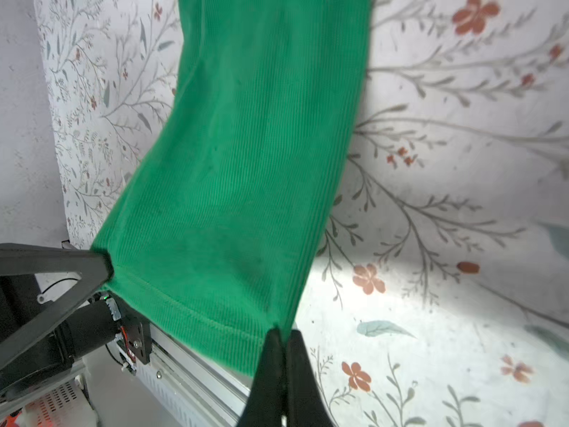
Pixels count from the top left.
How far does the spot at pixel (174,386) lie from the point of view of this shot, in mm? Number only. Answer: 310
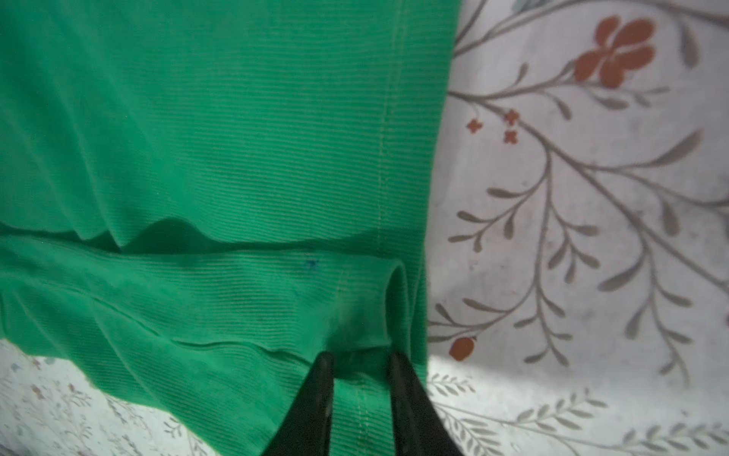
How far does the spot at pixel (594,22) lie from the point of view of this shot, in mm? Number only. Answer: 64
